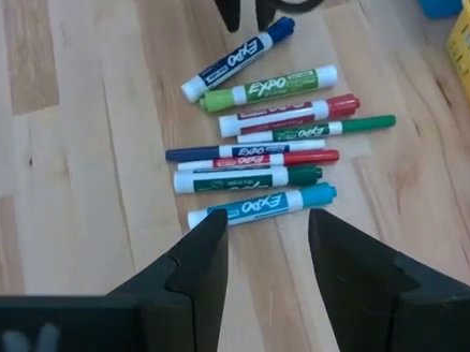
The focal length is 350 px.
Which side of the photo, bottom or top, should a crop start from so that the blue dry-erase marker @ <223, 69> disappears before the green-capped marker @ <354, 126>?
top
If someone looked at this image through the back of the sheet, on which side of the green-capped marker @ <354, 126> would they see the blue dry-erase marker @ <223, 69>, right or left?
right
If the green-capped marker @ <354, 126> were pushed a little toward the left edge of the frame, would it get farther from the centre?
no
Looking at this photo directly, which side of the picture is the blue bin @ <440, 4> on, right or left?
right
